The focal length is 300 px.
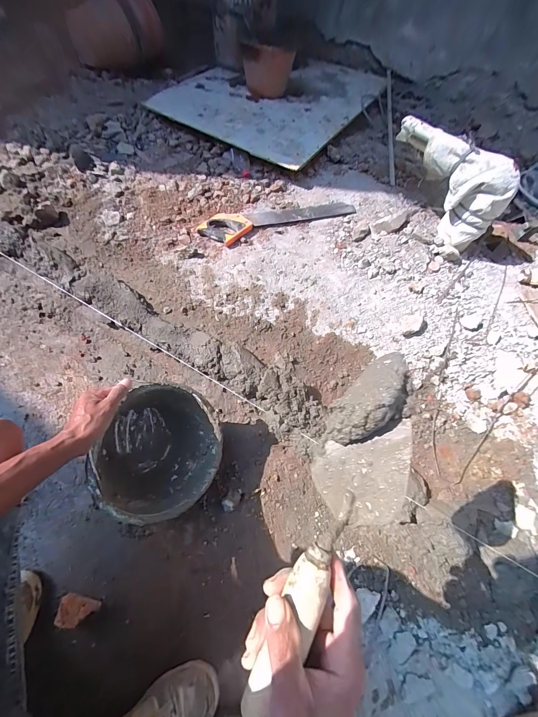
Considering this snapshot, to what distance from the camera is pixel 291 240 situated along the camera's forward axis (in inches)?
38.28

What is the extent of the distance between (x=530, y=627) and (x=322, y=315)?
0.829m

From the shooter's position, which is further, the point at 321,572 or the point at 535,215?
the point at 535,215

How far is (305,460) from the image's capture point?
71.7 centimetres

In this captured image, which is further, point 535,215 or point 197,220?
point 535,215

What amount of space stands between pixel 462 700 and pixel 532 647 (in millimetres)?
177

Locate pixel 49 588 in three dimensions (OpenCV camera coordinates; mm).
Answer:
(-439, 462, 593)

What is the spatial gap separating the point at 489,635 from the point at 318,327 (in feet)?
2.530

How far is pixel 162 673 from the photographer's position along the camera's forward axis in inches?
21.76

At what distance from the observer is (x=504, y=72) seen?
4.052 ft

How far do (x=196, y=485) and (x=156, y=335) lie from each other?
392 mm

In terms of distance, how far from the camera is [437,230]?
945 mm

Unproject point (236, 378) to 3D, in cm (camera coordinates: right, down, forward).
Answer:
(-8.3, 5.1, 74.7)

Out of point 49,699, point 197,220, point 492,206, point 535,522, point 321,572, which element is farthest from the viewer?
point 197,220

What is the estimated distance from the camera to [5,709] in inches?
13.09

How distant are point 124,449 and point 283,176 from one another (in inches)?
40.02

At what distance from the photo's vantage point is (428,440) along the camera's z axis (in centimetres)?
76.9

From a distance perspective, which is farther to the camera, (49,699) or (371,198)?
(371,198)

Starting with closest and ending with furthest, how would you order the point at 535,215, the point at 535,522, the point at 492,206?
1. the point at 535,522
2. the point at 492,206
3. the point at 535,215

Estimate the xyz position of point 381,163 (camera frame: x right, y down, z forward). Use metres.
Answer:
(0.442, -0.768, 1.162)

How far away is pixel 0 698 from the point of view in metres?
0.336

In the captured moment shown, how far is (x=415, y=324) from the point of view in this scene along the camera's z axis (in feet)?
2.808

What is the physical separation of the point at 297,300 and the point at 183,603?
0.778 meters
